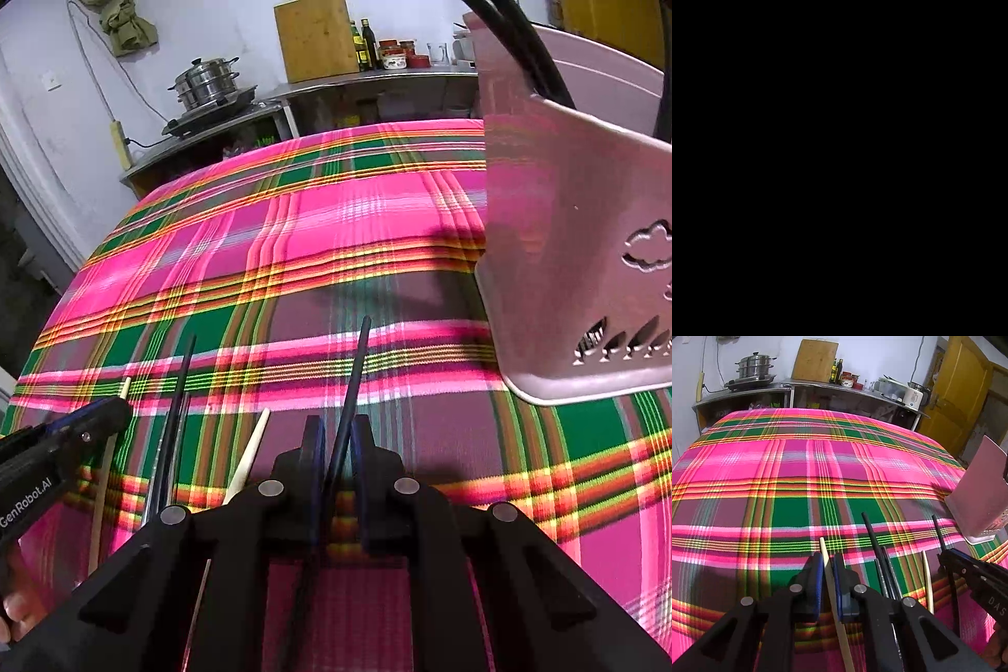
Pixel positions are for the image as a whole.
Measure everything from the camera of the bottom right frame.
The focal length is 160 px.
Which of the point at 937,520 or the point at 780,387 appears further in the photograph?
the point at 780,387

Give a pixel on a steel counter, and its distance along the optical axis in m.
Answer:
(785,387), 0.777 m

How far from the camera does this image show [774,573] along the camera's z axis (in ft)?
0.350

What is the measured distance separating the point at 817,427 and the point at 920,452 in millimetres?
251

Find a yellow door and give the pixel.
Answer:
(958,395)

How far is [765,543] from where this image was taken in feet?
0.398

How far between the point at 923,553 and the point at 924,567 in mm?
16

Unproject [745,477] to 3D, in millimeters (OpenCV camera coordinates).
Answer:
(-112, -34, 166)

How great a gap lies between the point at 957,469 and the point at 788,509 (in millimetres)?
481

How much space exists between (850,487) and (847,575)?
4.71 inches

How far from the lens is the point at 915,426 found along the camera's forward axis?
1149 mm

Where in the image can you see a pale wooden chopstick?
(825,550)

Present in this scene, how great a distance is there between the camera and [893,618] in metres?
0.060

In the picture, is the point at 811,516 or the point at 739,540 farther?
the point at 811,516

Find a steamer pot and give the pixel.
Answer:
(755, 367)

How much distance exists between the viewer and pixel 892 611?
6.1cm

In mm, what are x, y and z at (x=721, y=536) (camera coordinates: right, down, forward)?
(-107, 27, 112)

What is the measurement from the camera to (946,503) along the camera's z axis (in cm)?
23.1

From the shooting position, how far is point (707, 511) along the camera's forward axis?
4.84 inches

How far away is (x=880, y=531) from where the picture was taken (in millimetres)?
156

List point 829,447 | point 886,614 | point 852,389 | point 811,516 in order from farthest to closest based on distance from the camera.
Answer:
point 852,389 → point 829,447 → point 811,516 → point 886,614
